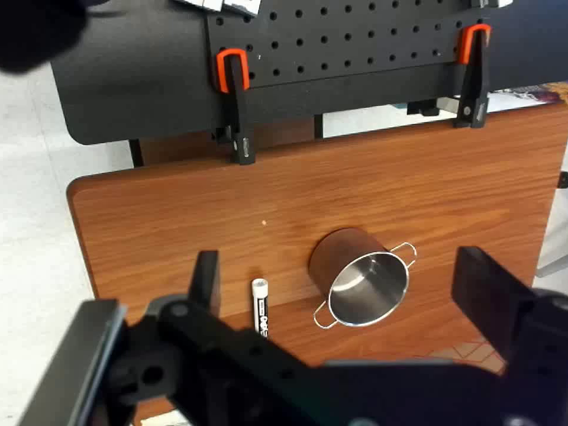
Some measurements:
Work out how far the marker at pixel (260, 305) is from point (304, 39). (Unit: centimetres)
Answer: roughly 29.4 centimetres
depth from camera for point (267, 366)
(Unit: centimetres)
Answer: About 8.5 centimetres from the camera.
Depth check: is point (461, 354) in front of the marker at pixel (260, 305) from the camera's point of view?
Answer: no
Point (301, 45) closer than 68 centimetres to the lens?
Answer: yes
